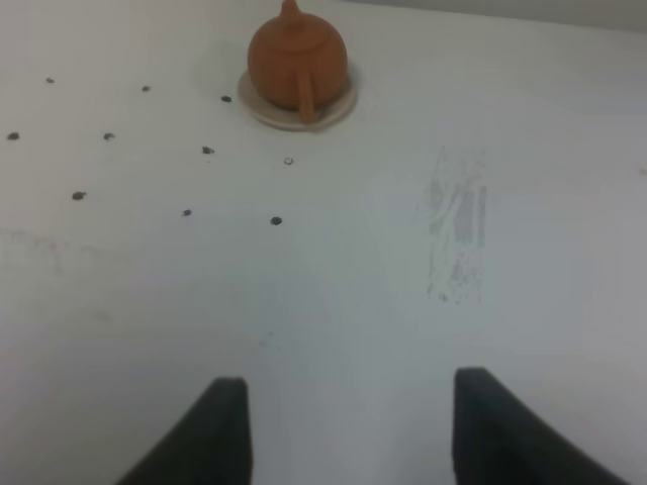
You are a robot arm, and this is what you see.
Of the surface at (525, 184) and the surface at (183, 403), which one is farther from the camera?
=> I think the surface at (525, 184).
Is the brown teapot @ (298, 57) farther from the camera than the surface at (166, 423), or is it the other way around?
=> The brown teapot @ (298, 57), it's more distant.
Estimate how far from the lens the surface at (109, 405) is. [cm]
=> Looks like 10.4 centimetres.
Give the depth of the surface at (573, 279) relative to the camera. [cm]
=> About 44.9 centimetres from the camera.
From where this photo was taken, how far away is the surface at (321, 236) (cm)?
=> Looks like 46.7 centimetres.
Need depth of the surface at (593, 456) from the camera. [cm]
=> It's roughly 10.0 centimetres from the lens.
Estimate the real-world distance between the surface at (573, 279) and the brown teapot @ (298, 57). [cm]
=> ~27.5 centimetres
